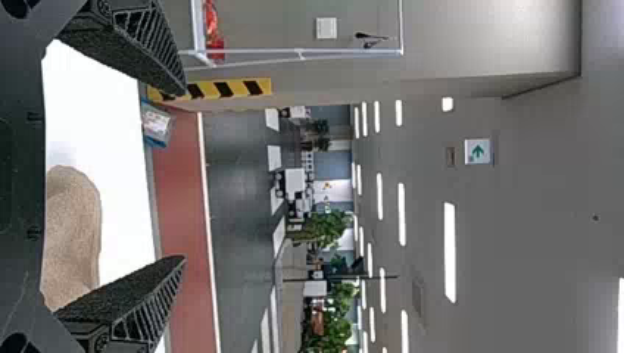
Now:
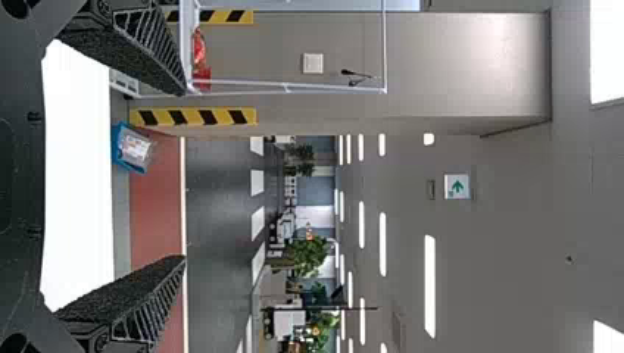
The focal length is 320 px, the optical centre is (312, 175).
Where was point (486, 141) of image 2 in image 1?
[509, 103]
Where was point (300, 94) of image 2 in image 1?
[315, 61]
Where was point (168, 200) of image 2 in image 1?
[190, 175]
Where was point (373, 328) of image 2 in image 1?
[393, 296]
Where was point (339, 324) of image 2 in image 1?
[359, 294]
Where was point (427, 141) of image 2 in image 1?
[446, 107]
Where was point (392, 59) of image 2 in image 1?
[408, 19]
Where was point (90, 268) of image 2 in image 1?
[130, 213]
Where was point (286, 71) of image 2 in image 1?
[299, 38]
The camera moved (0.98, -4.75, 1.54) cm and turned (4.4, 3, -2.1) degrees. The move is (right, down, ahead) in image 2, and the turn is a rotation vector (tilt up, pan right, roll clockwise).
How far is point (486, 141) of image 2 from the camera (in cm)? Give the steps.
Same point in image 1: (509, 103)
Lens distortion: small
Without the rotation = (509, 103) rotated by (-4.4, -3, 2.1) degrees = (486, 137)
Disparity in y = 137 - 141 = -4 px, too small to triangulate
Depth ≈ 277.1 cm
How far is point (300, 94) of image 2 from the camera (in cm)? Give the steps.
Same point in image 1: (315, 61)
Lens distortion: small
Without the rotation = (315, 61) rotated by (-4.4, -3, 2.1) degrees = (302, 88)
Disparity in y = 88 - 94 = -6 px, too small to triangulate
Depth ≈ 199.4 cm
